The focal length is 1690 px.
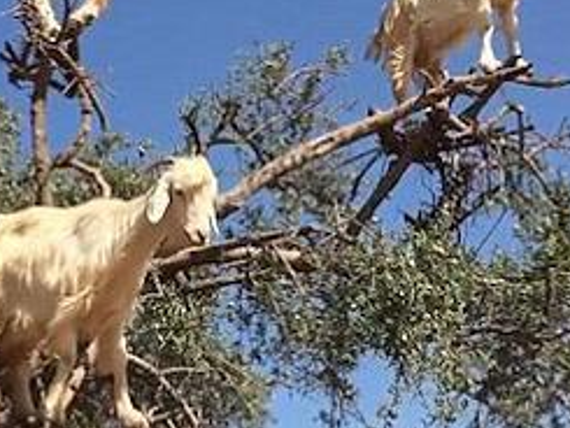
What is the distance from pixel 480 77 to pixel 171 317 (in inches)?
78.0

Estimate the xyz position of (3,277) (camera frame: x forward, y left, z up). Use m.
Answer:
(6.72, 1.12, -0.26)

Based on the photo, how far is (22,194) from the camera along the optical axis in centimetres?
957

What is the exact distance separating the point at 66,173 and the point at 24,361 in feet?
9.95

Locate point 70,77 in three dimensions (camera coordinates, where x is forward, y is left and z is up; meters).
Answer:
(8.59, 1.09, 0.69)

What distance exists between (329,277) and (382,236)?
1.21ft

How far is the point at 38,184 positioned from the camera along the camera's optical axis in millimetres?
8600

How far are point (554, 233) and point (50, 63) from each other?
2.66 meters

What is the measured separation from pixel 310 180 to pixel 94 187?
4.21 feet

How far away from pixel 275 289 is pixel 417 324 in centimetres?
110

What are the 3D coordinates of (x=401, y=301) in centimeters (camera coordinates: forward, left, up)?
(771, -52, -39)

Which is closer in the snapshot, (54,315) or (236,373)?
(54,315)

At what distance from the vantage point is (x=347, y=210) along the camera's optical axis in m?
8.90

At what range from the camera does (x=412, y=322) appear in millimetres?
7685

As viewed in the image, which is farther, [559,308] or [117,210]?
[559,308]

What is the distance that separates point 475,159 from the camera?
9319 mm

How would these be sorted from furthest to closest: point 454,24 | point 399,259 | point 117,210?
point 454,24 > point 399,259 > point 117,210

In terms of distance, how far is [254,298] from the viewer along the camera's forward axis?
880cm

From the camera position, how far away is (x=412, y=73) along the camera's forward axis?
9.77 m

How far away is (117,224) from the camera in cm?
651

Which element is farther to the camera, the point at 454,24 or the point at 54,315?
the point at 454,24

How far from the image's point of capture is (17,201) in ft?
31.2

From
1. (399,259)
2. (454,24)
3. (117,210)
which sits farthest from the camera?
(454,24)
